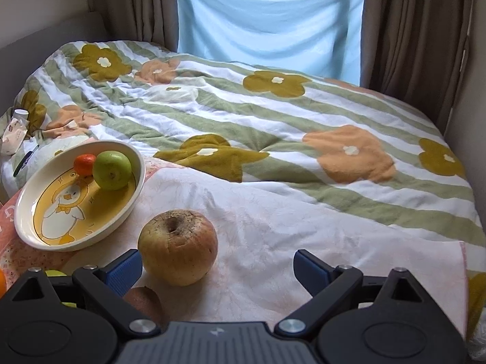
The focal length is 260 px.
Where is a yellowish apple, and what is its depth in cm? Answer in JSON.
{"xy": [178, 247], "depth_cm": 20.5}
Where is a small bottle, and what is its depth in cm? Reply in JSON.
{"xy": [16, 133], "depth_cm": 79.3}
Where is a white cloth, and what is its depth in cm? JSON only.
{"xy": [264, 228], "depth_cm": 28.2}
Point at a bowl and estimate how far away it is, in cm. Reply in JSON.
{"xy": [29, 228], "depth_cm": 27.2}
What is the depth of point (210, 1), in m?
1.24
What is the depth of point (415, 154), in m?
0.65
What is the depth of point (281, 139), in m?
0.74
